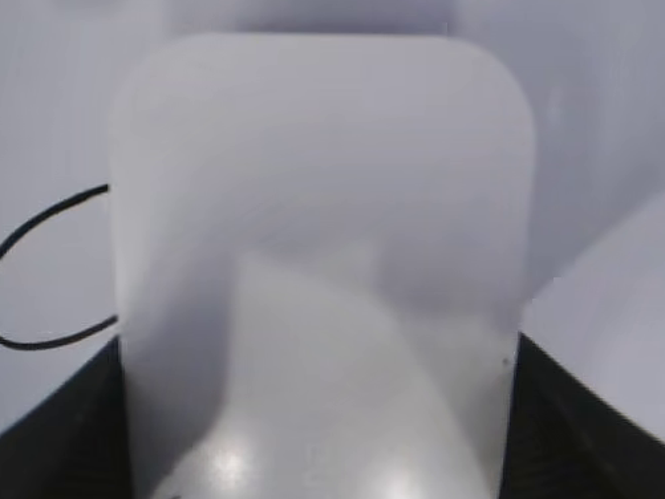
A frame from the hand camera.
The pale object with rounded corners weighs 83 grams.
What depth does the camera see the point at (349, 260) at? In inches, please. 4.0
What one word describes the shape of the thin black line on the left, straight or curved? Curved
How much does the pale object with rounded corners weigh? It weighs 83 grams.
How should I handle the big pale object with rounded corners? Hold it firmly by its sides without squeezing too hard.
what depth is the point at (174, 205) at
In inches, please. 3.8
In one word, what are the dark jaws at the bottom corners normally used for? Gripping
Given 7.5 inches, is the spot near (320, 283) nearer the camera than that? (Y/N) Y
